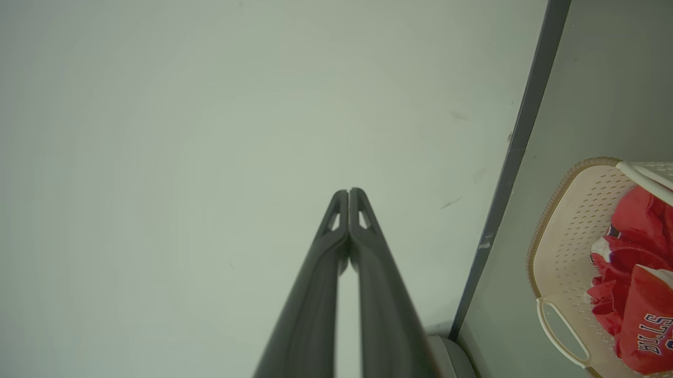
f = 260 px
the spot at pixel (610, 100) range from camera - 401mm
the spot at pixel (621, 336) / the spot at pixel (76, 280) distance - 1178mm
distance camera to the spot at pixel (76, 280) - 707mm
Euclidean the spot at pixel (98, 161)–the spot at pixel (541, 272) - 871mm
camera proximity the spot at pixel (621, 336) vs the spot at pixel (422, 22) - The spot at pixel (621, 336)
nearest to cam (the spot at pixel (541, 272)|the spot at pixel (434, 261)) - The spot at pixel (541, 272)
